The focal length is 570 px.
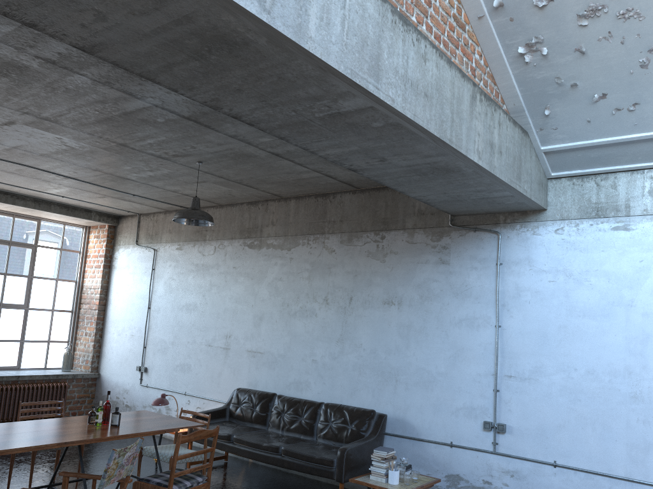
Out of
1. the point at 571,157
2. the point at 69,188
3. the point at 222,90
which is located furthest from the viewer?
the point at 69,188

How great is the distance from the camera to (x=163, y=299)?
9979 millimetres

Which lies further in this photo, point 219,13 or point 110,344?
point 110,344

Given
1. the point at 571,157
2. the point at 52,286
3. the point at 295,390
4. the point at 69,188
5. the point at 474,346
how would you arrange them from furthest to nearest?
the point at 52,286 → the point at 69,188 → the point at 295,390 → the point at 474,346 → the point at 571,157

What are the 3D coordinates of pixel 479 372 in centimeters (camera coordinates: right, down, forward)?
(171, 143, 634)

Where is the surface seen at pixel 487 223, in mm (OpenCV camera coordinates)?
(1865, -240, 6551)

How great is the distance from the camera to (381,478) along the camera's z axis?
587 centimetres

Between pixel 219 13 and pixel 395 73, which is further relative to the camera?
pixel 395 73

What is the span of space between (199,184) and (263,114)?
4432 millimetres

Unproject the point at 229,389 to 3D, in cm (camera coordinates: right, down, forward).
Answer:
(-148, 222, 866)

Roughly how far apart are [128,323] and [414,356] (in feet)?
19.6

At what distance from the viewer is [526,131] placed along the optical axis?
569cm

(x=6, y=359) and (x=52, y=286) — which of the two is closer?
(x=6, y=359)

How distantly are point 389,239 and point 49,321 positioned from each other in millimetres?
7330

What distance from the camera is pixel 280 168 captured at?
274 inches

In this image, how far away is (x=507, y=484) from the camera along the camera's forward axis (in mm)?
5976

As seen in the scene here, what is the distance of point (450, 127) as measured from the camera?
427cm

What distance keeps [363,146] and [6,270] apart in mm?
8609

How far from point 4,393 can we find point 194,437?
5.87m

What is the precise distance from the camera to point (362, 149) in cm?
451

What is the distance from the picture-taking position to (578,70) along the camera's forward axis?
4966 millimetres

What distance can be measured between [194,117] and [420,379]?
395 centimetres

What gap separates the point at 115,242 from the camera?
11189 millimetres
